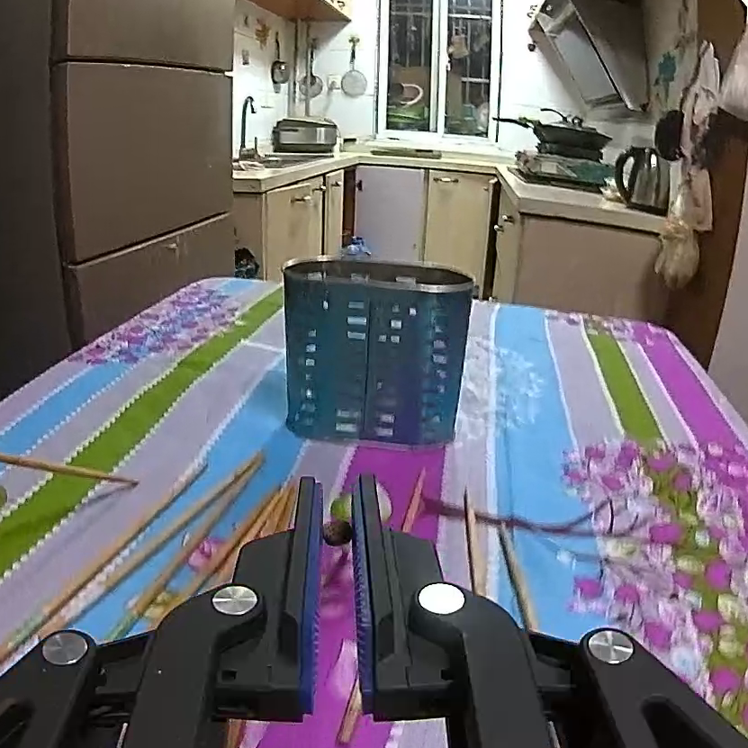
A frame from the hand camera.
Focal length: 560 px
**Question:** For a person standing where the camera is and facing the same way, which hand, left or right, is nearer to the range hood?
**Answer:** right

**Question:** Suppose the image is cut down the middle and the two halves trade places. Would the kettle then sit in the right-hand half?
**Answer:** no

